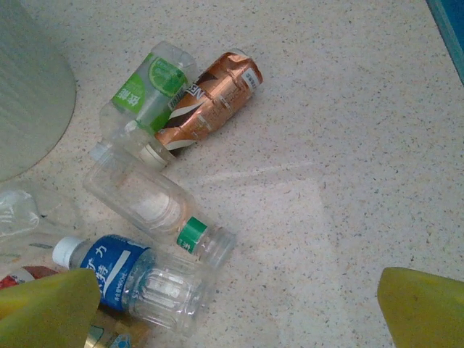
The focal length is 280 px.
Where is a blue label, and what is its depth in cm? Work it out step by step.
Position in the image: (112, 257)
Opposite edges: (84, 258), (127, 276)
Size in pixels = sqrt((127 - 84)^2 + (276 - 258)^2) = 47 px
True size: about 4.4 cm
Distance = focal length * true size / size in pixels = 280 * 4.4 / 47 = 26.2 cm
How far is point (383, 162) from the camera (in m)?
0.332
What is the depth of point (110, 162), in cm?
29.1
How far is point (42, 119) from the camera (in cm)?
32.7
